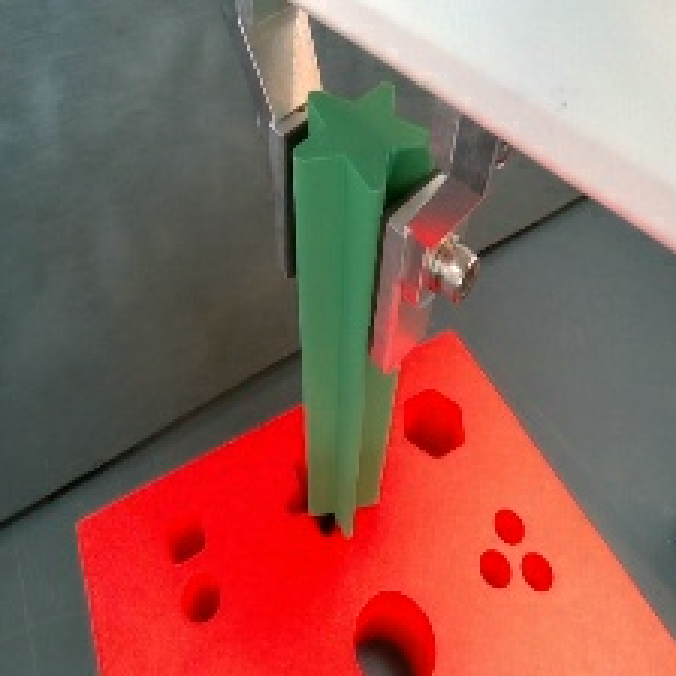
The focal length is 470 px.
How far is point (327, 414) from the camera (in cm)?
17.3
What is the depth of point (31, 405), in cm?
28.1
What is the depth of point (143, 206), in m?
0.298
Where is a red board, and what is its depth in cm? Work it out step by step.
Position in the image: (218, 605)
Edges: (82, 553), (611, 553)
Size in pixels = 611 - 82 = 529 px
Actual size ≈ 25.5 cm
Distance = focal length * actual size / size in pixels = 470 * 25.5 / 529 = 22.7 cm
